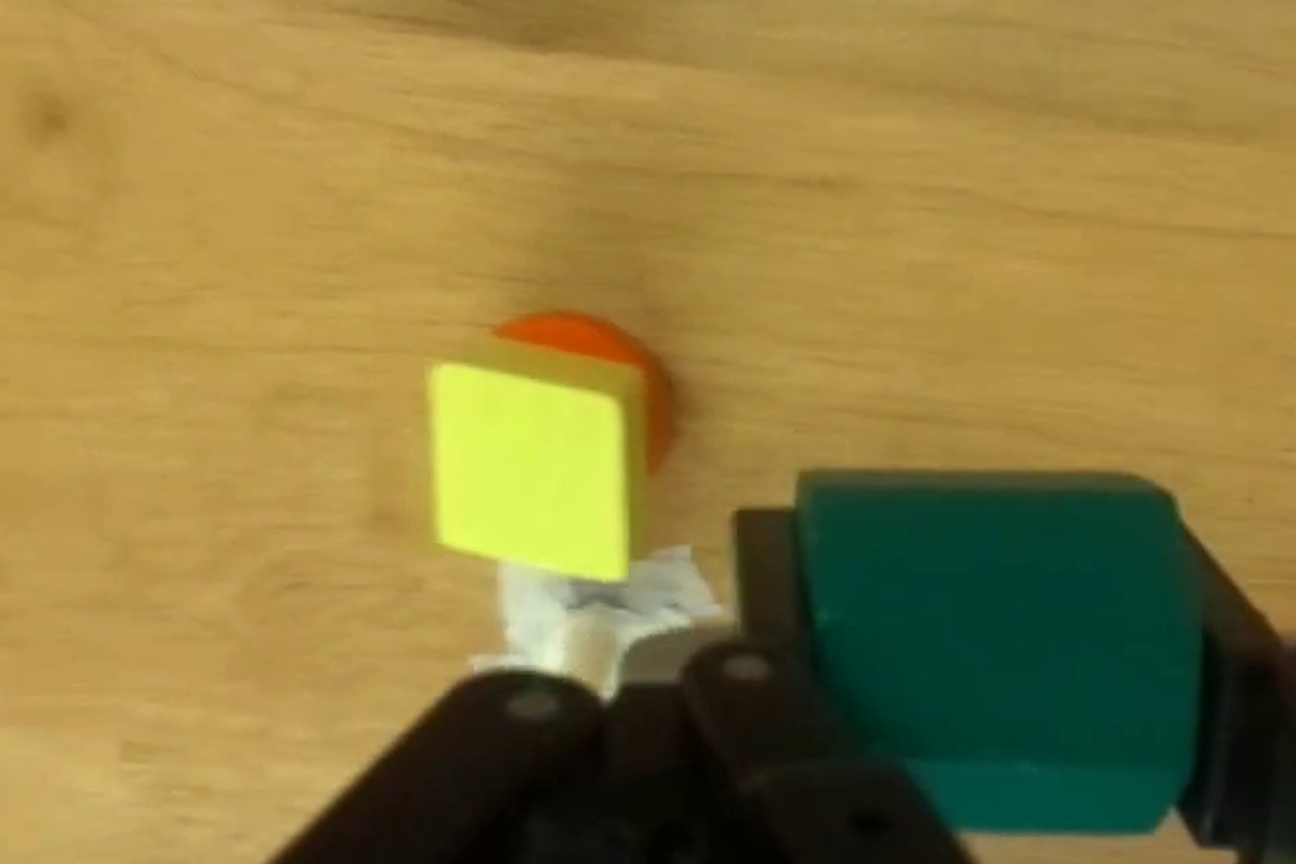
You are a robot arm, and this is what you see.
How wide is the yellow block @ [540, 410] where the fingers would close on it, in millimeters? Looks like 32 millimeters.
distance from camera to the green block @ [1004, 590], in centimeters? The camera is 14.1 centimeters from the green block @ [1004, 590].
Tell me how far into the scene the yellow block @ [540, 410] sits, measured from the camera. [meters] Its depth is about 0.208 meters.
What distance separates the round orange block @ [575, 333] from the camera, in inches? About 9.5 inches.
